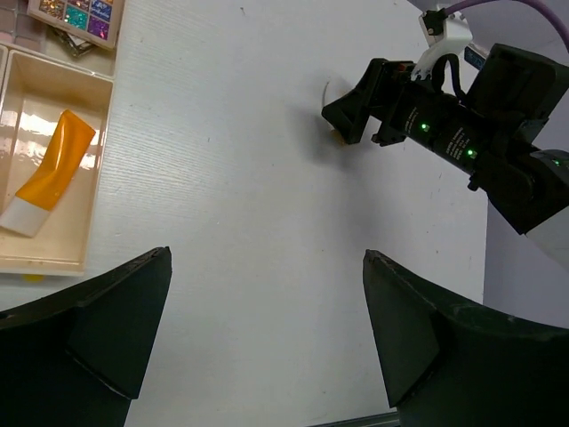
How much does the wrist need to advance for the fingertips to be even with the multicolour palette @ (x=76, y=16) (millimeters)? 263 millimeters
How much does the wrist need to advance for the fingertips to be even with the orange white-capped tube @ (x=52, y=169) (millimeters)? 144 millimeters
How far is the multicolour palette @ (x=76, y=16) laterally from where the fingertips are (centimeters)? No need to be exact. left 18 centimeters
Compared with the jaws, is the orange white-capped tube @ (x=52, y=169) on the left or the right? left
